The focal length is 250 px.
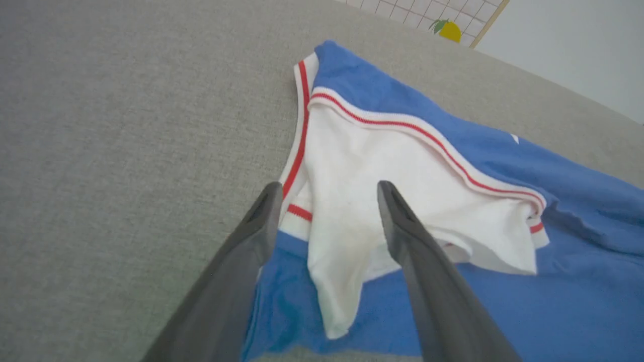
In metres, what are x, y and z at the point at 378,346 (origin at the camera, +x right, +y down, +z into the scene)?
(0.028, 0.087, 0.119)

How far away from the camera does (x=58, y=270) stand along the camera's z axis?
0.333 ft

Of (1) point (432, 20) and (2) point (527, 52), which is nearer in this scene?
(1) point (432, 20)

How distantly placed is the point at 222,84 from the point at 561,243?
0.28m

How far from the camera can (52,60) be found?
15.6 cm

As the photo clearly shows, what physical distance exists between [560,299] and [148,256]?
243mm

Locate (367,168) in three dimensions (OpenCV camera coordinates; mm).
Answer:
(28, -2, 148)

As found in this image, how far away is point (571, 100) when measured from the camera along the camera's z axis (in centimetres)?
35.0

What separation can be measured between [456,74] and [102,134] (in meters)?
0.33

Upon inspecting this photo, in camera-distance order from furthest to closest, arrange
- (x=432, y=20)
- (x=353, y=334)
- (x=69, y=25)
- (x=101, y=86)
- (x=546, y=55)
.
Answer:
(x=546, y=55)
(x=432, y=20)
(x=69, y=25)
(x=101, y=86)
(x=353, y=334)

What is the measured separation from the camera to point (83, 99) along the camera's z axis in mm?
145

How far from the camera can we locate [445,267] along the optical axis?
0.219 ft

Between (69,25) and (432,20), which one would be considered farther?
(432,20)

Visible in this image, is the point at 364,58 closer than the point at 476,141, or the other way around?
the point at 476,141

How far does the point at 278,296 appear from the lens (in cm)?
11.4

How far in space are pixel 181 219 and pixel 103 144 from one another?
66 mm

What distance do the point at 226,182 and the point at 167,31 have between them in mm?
152

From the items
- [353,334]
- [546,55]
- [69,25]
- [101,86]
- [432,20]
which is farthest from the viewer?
[546,55]

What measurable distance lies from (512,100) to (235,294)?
0.35 meters

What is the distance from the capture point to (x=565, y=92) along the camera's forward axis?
0.37 m

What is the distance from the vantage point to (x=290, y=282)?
118mm

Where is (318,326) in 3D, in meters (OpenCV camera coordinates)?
(-0.001, 0.072, 0.112)

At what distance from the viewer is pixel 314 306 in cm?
11.5
